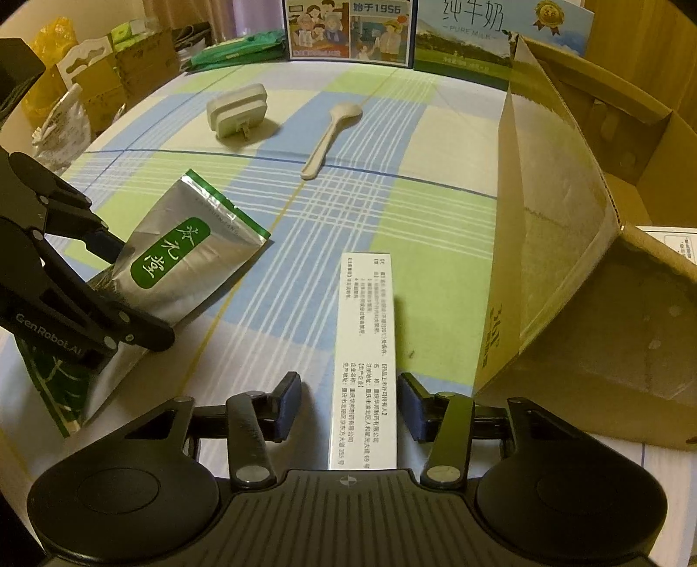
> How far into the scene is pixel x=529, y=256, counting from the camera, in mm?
123
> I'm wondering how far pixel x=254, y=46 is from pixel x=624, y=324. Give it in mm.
647
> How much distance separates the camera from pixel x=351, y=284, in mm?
144
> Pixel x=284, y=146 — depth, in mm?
298
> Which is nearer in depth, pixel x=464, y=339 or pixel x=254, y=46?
pixel x=464, y=339
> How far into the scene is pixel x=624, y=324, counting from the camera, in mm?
72
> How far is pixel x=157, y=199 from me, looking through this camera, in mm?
266
